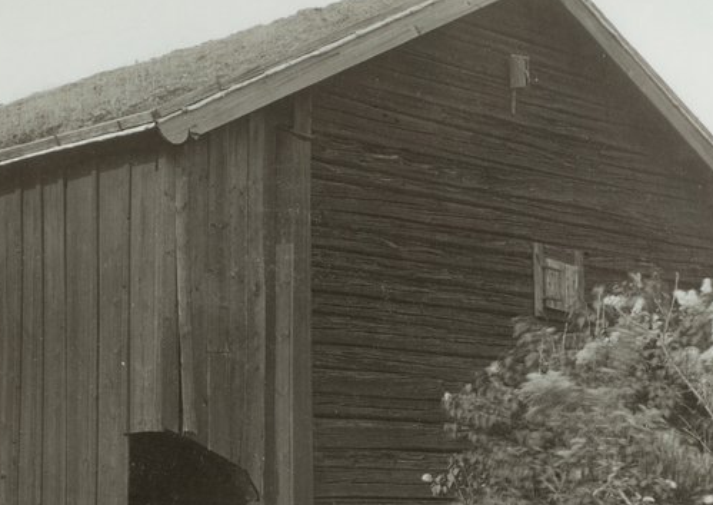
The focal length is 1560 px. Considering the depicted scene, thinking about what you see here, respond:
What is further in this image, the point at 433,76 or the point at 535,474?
the point at 433,76

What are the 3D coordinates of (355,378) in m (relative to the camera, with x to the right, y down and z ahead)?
(-0.01, 1.13, 14.01)

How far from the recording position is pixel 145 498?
13.3 metres

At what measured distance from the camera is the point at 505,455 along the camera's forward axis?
500 inches

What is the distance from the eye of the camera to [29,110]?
1654 cm

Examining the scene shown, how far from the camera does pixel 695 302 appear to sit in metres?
12.2

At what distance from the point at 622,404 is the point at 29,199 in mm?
5327

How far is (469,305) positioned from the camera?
49.8ft

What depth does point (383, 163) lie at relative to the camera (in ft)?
47.8

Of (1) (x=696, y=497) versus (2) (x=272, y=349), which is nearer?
(1) (x=696, y=497)

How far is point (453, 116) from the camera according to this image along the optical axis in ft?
50.0

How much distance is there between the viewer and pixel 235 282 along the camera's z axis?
12943mm

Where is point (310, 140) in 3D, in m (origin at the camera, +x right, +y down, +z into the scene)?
(-0.41, -0.98, 13.85)

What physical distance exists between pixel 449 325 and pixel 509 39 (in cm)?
300

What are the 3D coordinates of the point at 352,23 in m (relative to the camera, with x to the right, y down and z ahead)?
(-0.05, -2.03, 14.15)

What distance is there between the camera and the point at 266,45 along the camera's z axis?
583 inches

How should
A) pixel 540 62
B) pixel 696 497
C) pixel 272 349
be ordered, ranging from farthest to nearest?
1. pixel 540 62
2. pixel 272 349
3. pixel 696 497

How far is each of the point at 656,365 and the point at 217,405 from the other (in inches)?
136

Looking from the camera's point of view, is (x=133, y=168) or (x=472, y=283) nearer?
(x=133, y=168)

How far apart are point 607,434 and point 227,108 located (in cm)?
398

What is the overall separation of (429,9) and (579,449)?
4891 mm

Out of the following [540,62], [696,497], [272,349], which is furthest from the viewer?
[540,62]

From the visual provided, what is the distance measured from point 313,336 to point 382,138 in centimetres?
206
